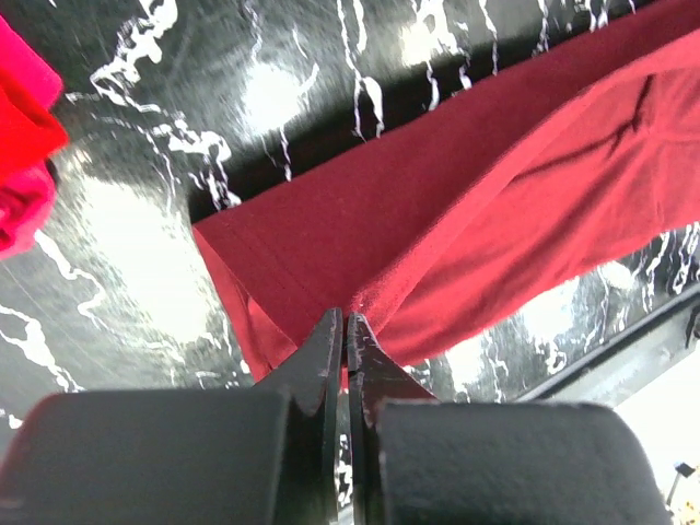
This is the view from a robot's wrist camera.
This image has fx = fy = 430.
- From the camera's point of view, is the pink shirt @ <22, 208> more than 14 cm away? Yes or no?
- yes
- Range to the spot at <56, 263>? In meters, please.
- about 0.222 m
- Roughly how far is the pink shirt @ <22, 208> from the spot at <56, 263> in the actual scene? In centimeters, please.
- about 3.9 cm
